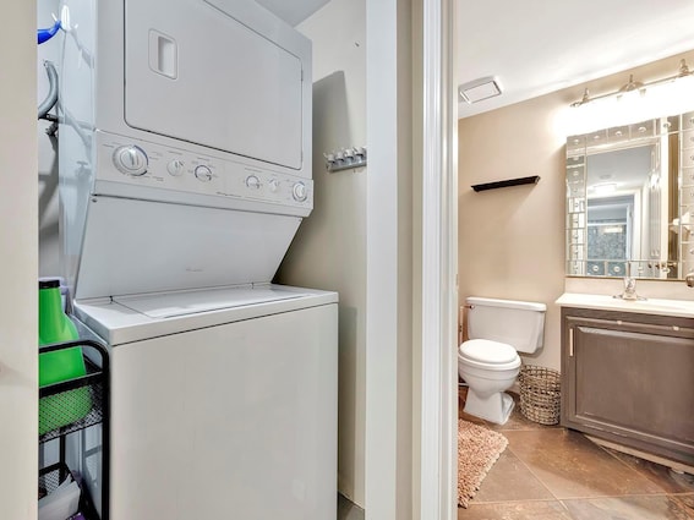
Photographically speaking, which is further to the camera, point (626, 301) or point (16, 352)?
point (626, 301)

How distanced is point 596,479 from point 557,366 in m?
0.90

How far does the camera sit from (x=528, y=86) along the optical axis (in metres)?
2.39

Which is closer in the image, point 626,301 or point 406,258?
point 406,258

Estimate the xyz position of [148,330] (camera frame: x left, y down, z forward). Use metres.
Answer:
(0.46, 0.16, 0.73)

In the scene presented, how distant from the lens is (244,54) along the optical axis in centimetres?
110

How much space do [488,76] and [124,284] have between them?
2.50m

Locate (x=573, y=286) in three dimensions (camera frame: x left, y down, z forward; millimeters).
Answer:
(-1677, 199, 2411)

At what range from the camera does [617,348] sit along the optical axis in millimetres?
1877

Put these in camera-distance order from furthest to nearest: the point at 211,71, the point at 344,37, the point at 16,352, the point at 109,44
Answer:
the point at 344,37
the point at 211,71
the point at 109,44
the point at 16,352

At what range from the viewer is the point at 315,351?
114 centimetres

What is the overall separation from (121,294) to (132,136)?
482 millimetres

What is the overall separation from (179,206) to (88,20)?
0.50 metres

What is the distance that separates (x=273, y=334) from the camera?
1000mm

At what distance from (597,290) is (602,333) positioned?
1.77 feet

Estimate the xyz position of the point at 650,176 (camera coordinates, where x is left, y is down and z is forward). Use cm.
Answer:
(-202, -55, 217)

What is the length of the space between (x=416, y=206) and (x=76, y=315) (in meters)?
1.08

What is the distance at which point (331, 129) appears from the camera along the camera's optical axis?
4.70ft

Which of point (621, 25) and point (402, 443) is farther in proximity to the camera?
point (621, 25)

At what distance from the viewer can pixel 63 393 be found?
0.69 m

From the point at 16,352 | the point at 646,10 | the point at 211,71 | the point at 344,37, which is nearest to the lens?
the point at 16,352

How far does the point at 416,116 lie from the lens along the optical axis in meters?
1.09

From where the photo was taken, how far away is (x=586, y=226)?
2.36 m
